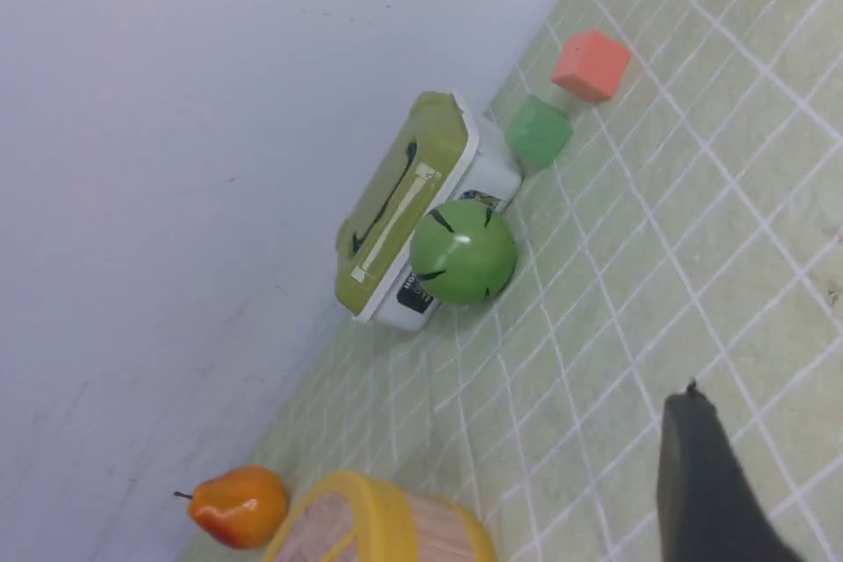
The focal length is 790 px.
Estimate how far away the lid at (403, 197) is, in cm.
66.4
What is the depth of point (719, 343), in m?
0.36
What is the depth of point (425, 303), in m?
0.67
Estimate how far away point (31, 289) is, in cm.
85.7
